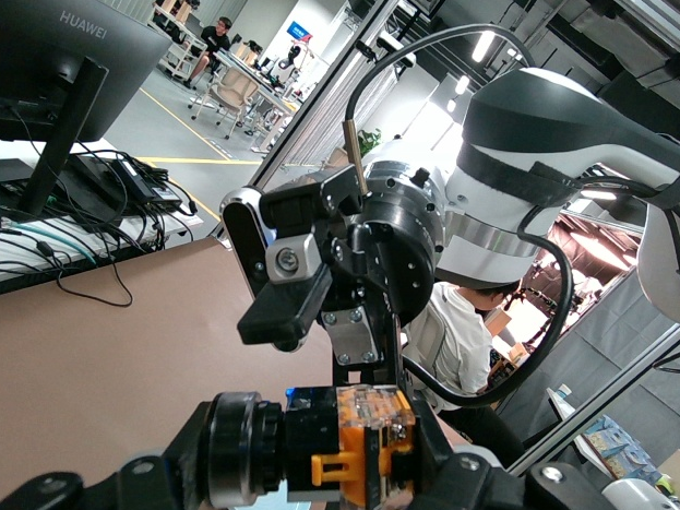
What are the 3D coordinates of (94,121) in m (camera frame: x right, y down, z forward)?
(-0.562, -0.305, 0.966)

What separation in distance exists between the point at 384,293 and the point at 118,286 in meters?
0.784

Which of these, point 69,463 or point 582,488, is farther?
point 69,463

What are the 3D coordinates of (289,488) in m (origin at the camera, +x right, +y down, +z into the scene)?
(-0.015, 0.071, 0.127)

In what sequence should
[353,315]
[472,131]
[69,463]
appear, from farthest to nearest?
[69,463], [472,131], [353,315]

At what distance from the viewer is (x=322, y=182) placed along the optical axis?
17.8 centimetres

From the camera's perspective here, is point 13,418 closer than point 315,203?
No

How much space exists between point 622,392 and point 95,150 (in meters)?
1.696

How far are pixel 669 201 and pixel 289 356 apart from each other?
87.2cm

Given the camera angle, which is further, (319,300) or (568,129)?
(568,129)

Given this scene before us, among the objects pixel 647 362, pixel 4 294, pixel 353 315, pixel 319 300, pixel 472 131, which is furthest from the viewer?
pixel 647 362

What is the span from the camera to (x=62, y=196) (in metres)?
0.937

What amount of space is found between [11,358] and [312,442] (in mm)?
659

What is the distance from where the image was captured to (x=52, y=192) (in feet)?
3.042

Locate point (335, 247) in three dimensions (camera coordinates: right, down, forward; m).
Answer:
(-0.002, -0.003, 0.189)

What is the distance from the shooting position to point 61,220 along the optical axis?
0.899 m

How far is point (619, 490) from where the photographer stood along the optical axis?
0.681m

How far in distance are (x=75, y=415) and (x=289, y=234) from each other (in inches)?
23.14

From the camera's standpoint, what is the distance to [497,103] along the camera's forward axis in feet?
1.223

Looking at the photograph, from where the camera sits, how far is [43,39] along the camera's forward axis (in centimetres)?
71.5

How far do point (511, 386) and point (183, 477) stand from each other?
0.804ft

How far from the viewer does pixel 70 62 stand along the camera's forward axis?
0.793m

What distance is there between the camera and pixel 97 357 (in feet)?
2.261
